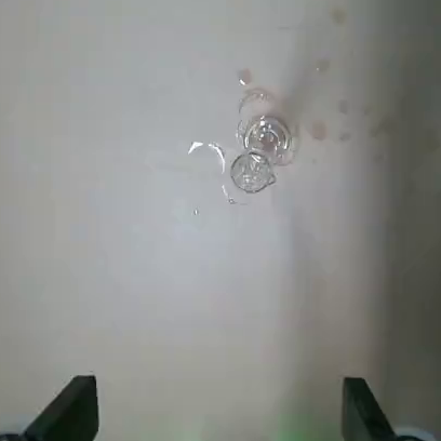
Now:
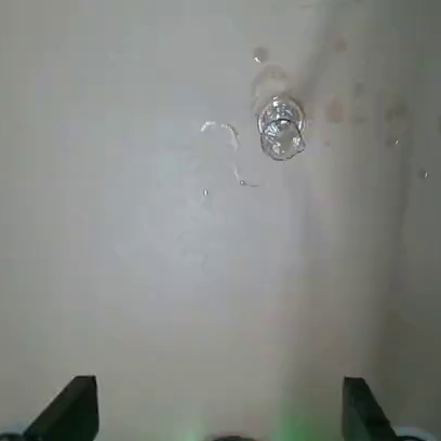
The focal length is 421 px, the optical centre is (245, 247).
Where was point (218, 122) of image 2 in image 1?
[206, 143]
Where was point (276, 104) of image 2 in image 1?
[262, 123]
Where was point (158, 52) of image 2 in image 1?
[144, 77]
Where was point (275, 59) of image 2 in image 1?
[259, 81]
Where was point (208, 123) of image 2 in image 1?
[195, 145]
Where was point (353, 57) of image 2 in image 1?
[336, 76]
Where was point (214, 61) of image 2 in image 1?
[199, 83]
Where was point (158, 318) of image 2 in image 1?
[154, 334]
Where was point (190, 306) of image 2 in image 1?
[185, 321]
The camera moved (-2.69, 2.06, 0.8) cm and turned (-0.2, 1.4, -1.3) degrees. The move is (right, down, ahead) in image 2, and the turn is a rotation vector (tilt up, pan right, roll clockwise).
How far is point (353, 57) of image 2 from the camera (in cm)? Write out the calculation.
Match in image 1: (336, 76)
Lens distortion: small
Without the rotation = (336, 76) rotated by (0.2, -1.4, 1.3) degrees = (329, 77)
Shift in x = 329 - 353 = -24 px
Pixels from centre = 329 - 245 = 84 px
Depth = (focal length · move right - pixels from centre · move ahead) / shift = (421 · (-2.69) - 84 · 0.8) / (-24) = (-1132.49 - 67.2) / (-24) = -1199.69 / (-24) = 50.0 cm
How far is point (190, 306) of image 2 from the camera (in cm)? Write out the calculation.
Match in image 1: (185, 321)
Lens distortion: small
Without the rotation = (185, 321) rotated by (0.2, -1.4, 1.3) degrees = (173, 318)
Shift in x = 173 - 190 = -17 px
Pixels from centre = 173 - 245 = -72 px
Depth = (focal length · move right - pixels from centre · move ahead) / shift = (421 · (-2.69) - (-72) · 0.8) / (-17) = (-1132.49 - (-57.6)) / (-17) = -1074.89 / (-17) = 63.2 cm
